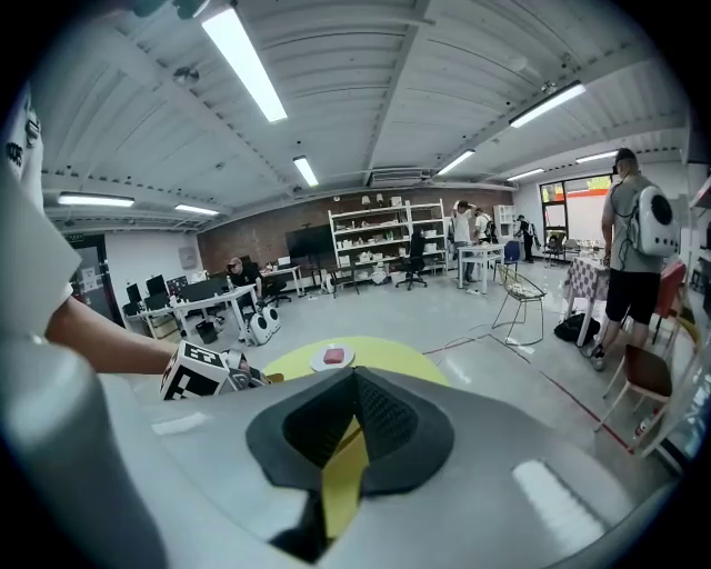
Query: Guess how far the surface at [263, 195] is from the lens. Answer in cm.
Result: 375.3 cm from the camera.
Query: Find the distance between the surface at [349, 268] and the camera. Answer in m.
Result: Depth: 3.752 m.
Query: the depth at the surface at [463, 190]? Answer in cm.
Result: Maybe 421.9 cm.
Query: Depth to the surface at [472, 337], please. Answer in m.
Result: The surface at [472, 337] sits about 1.544 m away.
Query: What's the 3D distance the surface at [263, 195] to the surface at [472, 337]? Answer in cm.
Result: ~519.3 cm
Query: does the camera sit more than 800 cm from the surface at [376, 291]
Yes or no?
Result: No
